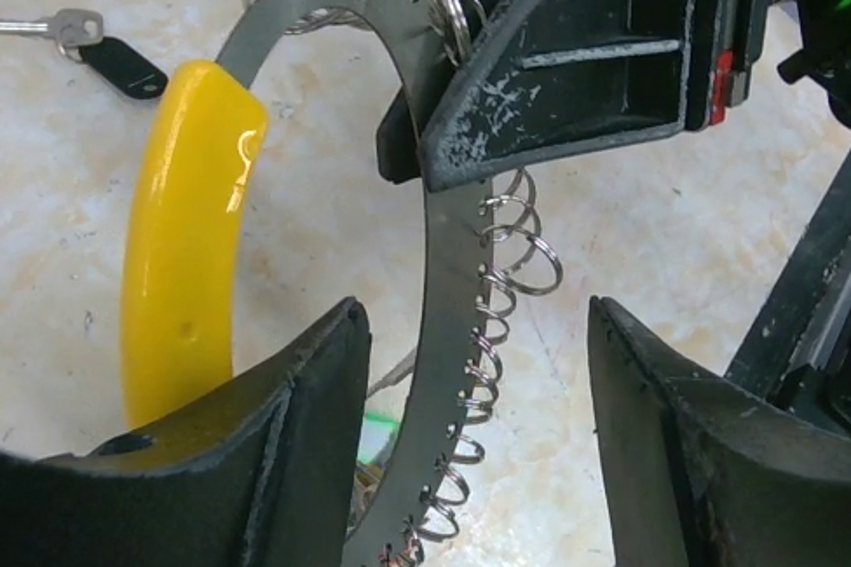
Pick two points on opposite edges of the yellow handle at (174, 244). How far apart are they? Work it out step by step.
True size ≈ 1.6 cm
Edge pixels: (127, 238), (236, 253)
Size in the image = √((236 − 127)² + (253 − 238)²) = 110 px
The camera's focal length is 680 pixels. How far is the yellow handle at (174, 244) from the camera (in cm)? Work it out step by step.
Distance = focal length × true size ÷ size in the image = 680 × 1.6 ÷ 110 = 9.9 cm
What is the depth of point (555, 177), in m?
0.401
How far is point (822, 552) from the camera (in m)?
0.050
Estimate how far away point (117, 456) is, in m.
0.066
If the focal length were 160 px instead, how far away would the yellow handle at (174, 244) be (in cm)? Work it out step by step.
Distance = focal length × true size ÷ size in the image = 160 × 1.6 ÷ 110 = 2.3 cm
